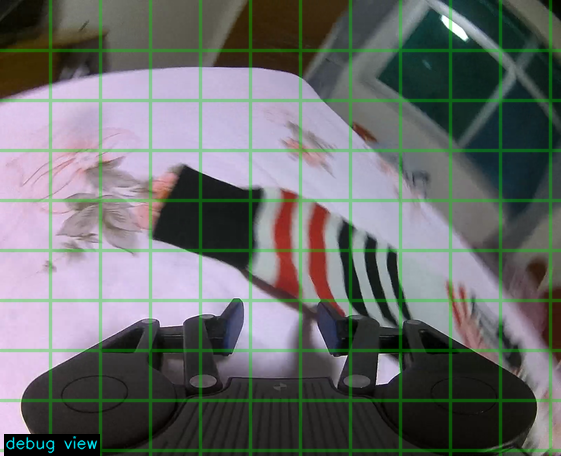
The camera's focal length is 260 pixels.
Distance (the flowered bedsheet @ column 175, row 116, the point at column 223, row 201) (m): 0.12
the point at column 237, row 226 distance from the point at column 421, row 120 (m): 1.94
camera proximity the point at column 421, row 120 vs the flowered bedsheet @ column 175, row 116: flowered bedsheet @ column 175, row 116
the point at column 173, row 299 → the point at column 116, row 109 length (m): 0.19
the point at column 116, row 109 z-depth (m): 0.18
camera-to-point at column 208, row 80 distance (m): 0.31
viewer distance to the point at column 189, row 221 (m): 0.16
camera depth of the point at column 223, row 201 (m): 0.18
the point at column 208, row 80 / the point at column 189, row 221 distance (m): 0.27
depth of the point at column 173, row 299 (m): 0.12
